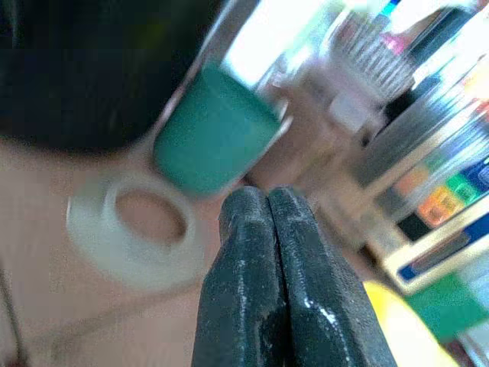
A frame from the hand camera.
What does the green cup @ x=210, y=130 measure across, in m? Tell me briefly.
For the green cup @ x=210, y=130, the width is 0.076 m.
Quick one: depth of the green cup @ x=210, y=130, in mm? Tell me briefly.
In camera coordinates, the green cup @ x=210, y=130 has a depth of 217 mm.
